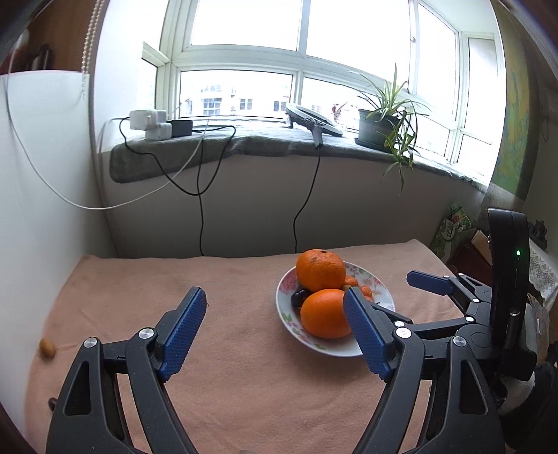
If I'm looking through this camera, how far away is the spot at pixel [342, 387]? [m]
0.198 metres
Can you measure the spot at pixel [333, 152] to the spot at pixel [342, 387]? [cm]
47.5 centimetres
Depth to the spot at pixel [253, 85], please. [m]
1.014 metres
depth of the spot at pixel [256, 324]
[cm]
27.7 centimetres
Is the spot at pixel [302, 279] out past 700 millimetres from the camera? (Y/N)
N
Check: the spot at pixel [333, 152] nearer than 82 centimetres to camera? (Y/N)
Y
